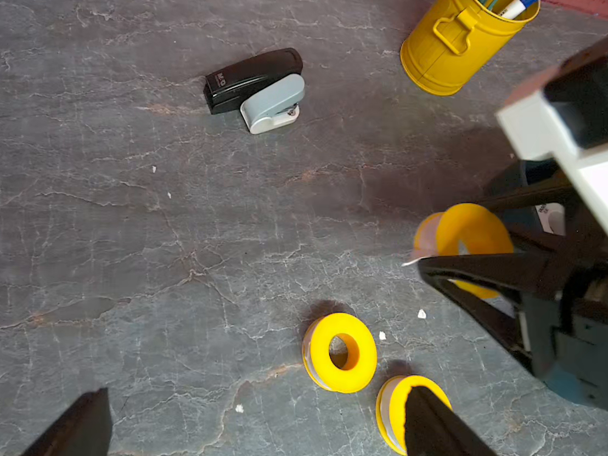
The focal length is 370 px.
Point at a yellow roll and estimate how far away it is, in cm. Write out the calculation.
Location: (344, 380)
Endpoints: (302, 353), (376, 353)
Apparent size = 376 − 302 = 74 px
Real size ≈ 6.2 cm
Depth = focal length × real size ÷ apparent size = 370 × 6.2 ÷ 74 = 31.0 cm
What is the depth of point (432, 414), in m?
0.082
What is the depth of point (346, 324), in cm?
31.5
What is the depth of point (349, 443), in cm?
30.4
